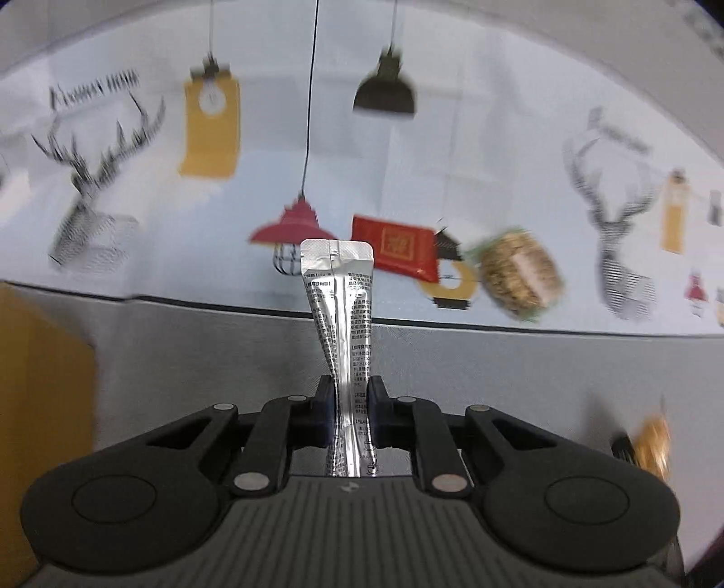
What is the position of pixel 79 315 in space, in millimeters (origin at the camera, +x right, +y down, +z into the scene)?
(-242, 12, 226)

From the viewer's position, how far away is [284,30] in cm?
22.6

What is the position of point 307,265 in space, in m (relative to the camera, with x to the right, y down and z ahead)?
(-0.021, -0.017, 0.155)

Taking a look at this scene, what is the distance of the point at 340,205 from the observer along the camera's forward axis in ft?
0.974

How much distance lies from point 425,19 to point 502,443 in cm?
33.1

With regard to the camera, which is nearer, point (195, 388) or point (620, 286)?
point (195, 388)

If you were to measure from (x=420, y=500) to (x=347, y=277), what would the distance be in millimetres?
112

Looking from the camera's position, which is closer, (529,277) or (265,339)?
(265,339)

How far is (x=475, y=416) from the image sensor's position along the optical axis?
89mm

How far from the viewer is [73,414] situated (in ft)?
0.558

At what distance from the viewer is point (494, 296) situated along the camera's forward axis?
0.932ft

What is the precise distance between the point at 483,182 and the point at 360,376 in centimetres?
25.4

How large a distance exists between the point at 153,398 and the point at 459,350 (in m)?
0.242

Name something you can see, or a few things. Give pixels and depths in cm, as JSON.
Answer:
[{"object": "red packet", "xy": [394, 246], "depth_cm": 28.9}, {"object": "pale printed cloth", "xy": [430, 172], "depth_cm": 29.7}, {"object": "silver stick sachet", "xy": [339, 308], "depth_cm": 14.3}]

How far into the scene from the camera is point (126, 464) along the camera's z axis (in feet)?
0.178

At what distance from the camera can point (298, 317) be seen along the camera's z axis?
25.6 centimetres

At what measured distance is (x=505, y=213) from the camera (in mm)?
306
